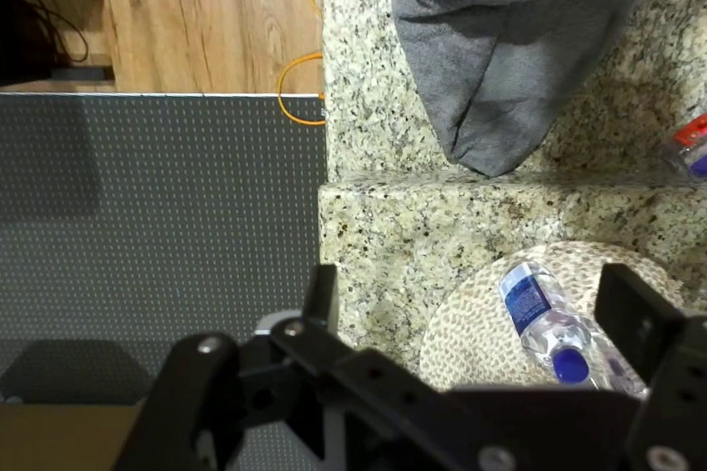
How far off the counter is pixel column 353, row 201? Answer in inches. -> 0.0 inches
